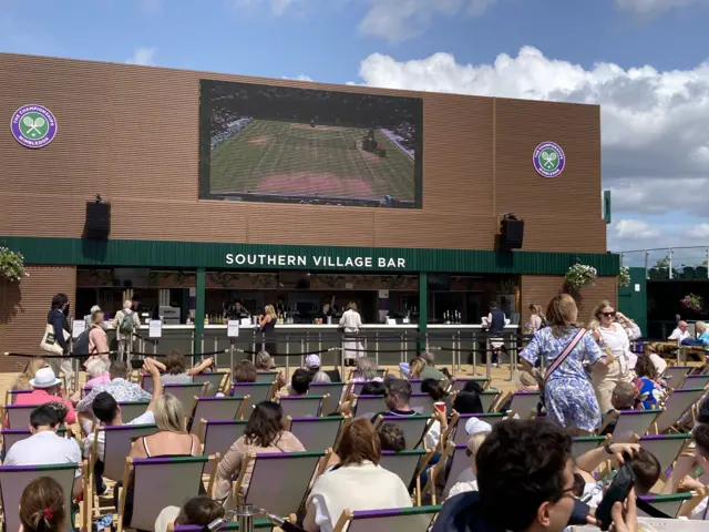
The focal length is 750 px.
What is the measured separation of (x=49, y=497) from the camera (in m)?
3.44

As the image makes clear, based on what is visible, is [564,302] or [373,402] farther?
[373,402]

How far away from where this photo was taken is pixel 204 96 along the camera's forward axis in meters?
19.1

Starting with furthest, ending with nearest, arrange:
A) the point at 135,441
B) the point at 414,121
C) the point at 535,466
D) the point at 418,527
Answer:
the point at 414,121 → the point at 135,441 → the point at 418,527 → the point at 535,466

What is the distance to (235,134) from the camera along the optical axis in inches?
754

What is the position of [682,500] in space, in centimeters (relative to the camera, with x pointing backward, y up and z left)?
(-352, -110, -155)

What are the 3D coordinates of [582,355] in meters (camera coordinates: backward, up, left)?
(-5.57, -0.66, -1.70)

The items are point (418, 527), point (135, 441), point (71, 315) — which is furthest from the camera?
point (71, 315)

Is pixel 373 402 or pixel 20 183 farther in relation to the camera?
pixel 20 183

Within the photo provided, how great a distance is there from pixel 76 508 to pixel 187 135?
588 inches

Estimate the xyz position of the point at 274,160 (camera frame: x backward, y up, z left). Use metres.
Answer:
(-19.44, 2.75, 2.09)

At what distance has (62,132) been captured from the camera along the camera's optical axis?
18.0 metres

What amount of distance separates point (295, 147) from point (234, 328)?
5283mm

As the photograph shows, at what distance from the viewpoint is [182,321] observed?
19094 mm

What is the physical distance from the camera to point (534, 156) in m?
21.9

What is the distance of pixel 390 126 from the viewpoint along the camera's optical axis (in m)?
20.5

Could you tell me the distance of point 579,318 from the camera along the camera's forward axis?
21.3 meters

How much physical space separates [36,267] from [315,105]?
808cm

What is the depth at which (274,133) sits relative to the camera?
19.5m

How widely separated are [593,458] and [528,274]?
715 inches

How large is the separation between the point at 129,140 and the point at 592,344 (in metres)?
15.4

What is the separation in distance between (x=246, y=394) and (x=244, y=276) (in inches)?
463

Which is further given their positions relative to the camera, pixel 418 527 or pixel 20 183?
pixel 20 183
